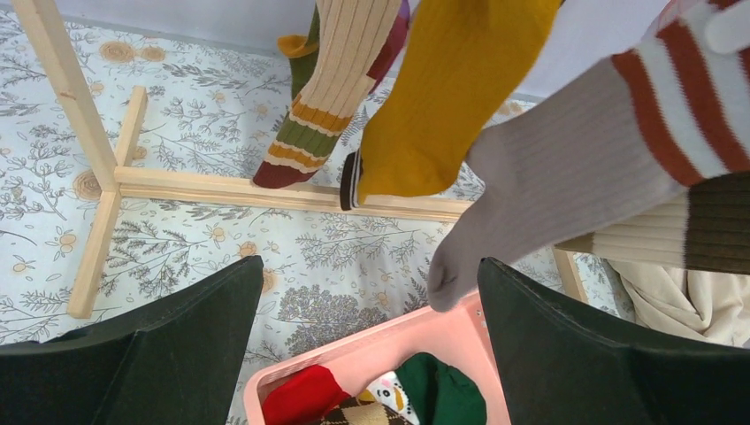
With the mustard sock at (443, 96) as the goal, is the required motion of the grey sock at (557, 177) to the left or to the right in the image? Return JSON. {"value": "left"}
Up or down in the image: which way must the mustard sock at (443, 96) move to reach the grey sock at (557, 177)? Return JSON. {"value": "down"}
